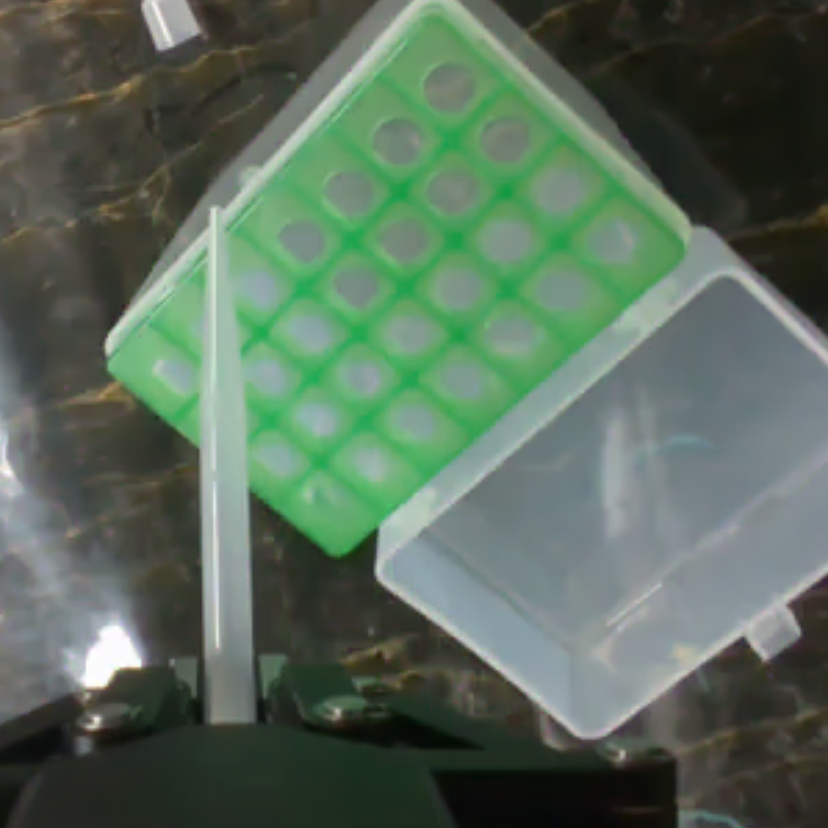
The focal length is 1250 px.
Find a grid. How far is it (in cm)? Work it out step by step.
Pixel: (447, 247)
Edge pixels: (277, 162), (510, 402)
Size in the image = sqrt((510 - 277)^2 + (402 - 162)^2) = 334 px
Physical size: about 8.2 cm
Distance = focal length * physical size / size in the image = 1250 * 8.2 / 334 = 30.7 cm
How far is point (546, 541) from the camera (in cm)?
47.5
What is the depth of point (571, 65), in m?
0.405
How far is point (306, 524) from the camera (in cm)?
32.9
